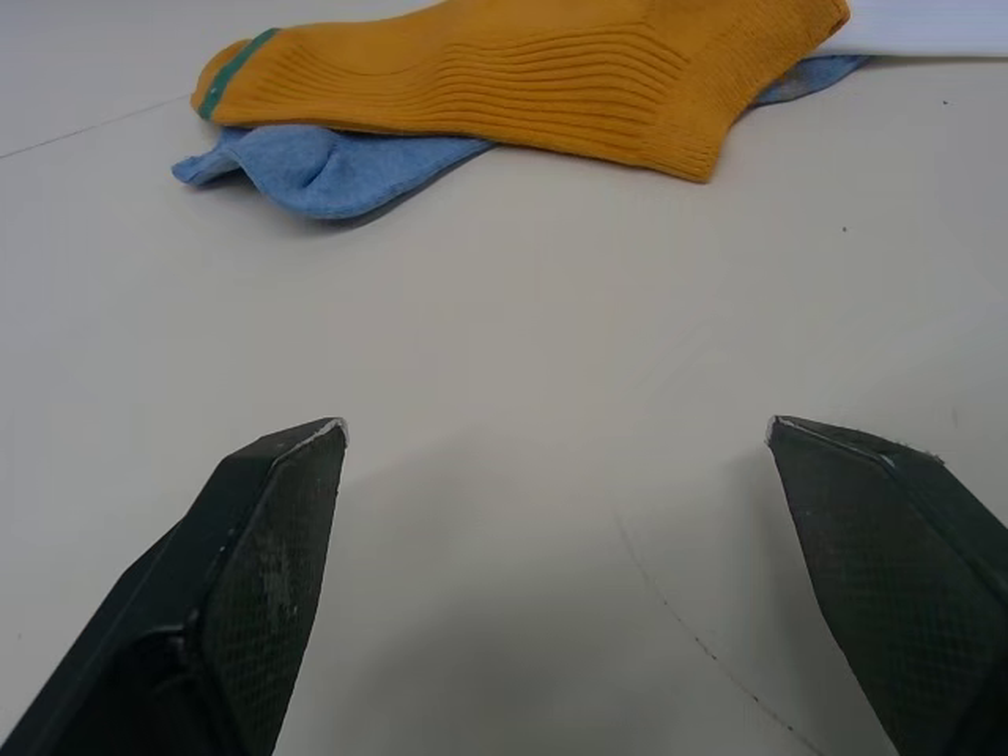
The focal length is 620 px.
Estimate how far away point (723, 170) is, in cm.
17.2
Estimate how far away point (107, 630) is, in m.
0.056
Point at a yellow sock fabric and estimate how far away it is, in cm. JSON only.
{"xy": [635, 82], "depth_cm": 17.4}
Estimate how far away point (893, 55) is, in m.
0.186
